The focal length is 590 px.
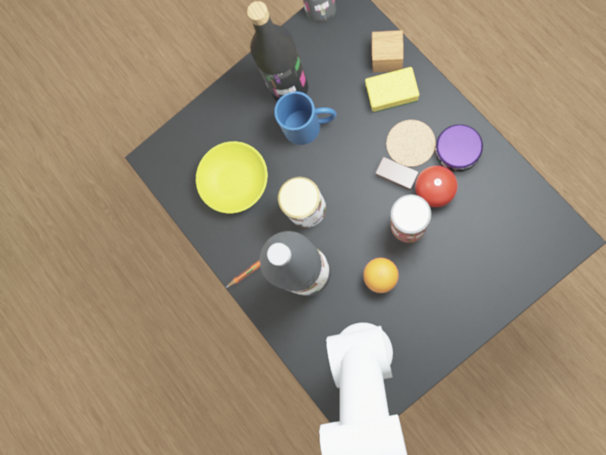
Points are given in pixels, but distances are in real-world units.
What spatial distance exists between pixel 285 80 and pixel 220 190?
0.257 metres

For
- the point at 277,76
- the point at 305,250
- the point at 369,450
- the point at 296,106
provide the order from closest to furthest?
1. the point at 369,450
2. the point at 305,250
3. the point at 277,76
4. the point at 296,106

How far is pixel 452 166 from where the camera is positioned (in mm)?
1080

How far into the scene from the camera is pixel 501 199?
109.0 cm

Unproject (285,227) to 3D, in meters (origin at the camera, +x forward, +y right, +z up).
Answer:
(1.141, -0.035, 0.001)

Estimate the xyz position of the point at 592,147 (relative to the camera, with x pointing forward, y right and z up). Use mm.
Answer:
(1862, 919, 254)

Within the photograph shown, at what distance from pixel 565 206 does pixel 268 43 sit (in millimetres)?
607

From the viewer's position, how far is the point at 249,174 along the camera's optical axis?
1.164m

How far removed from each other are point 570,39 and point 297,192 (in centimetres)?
137.7

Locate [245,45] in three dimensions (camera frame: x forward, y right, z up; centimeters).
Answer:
(208.9, -20.4, 64.8)

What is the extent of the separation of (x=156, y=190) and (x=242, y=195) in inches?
7.09

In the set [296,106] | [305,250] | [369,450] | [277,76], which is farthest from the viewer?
[296,106]

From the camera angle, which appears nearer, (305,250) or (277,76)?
(305,250)

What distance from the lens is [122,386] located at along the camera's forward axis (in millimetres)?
1957

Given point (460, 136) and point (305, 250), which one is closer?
point (305, 250)

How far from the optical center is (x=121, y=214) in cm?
205.4

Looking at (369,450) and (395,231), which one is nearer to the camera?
(369,450)

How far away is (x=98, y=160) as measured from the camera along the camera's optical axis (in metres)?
2.100

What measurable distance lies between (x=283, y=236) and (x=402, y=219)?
228 millimetres

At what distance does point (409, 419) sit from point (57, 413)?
116.7 centimetres

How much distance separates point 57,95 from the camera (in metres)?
2.165

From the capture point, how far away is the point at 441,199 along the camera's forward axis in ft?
3.444

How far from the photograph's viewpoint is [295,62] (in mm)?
1036
